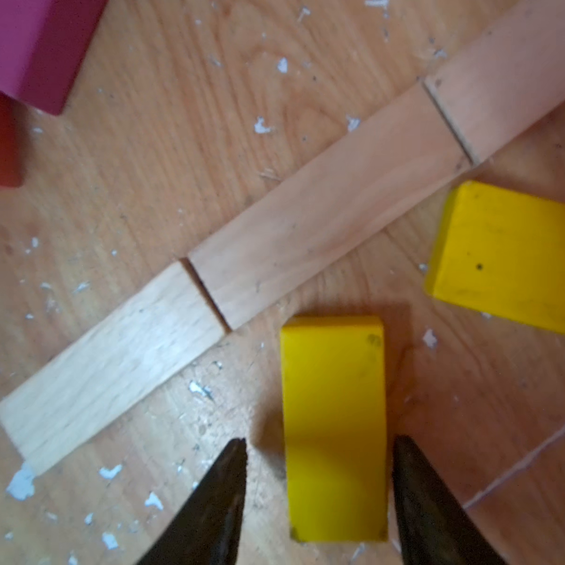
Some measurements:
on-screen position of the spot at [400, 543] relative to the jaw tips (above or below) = below
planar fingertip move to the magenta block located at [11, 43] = left 9.0 centimetres and up 10.3 centimetres
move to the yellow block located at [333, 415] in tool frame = right 0.3 centimetres, up 1.8 centimetres and back 0.1 centimetres
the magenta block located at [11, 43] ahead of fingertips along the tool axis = 4.5 centimetres
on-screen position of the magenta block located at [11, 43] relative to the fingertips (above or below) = above
